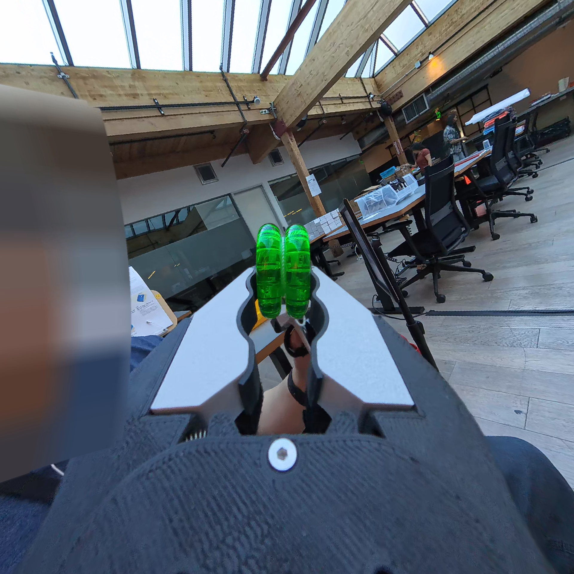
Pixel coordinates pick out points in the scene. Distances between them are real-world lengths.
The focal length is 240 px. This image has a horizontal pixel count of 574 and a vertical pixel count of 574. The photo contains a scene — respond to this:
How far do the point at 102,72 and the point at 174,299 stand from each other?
3464mm

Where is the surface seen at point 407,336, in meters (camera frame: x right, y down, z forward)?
(0.853, 0.350, 1.703)

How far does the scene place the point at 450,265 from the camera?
2030 mm

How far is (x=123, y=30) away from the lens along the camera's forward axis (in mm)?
3272

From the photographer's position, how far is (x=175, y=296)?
4.71m

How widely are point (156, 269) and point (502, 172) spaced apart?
5.18m

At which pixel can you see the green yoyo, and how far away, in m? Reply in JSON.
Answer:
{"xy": [282, 270], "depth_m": 0.121}

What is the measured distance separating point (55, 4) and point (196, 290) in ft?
13.24

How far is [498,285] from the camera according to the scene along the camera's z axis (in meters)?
1.78

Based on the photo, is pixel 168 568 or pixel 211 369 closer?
pixel 168 568

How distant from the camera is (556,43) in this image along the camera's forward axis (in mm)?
4961

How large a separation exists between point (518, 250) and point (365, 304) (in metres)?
1.37

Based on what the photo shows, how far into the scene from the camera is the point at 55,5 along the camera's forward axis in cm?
269.1

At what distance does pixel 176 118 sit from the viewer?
3.71m

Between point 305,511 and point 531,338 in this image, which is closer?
point 305,511

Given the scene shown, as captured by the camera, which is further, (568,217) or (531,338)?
(568,217)

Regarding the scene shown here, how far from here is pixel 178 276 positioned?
4.76 m

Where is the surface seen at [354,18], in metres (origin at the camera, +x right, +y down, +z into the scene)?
(0.943, -3.756, 3.368)
